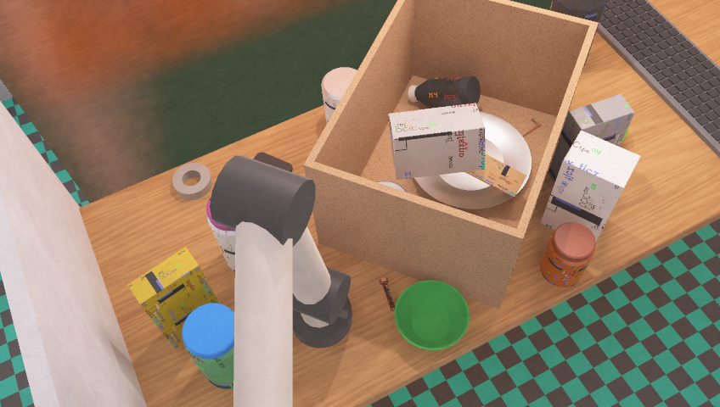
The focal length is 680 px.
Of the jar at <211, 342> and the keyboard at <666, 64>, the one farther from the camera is the keyboard.
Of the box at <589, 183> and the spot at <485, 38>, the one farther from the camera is the spot at <485, 38>.
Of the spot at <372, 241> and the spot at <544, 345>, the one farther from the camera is the spot at <544, 345>.
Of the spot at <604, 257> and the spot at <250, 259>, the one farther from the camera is the spot at <604, 257>.
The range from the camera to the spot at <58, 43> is 1069 mm.
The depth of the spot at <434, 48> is 1192 mm.
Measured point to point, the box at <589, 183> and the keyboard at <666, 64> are 436 mm apart.
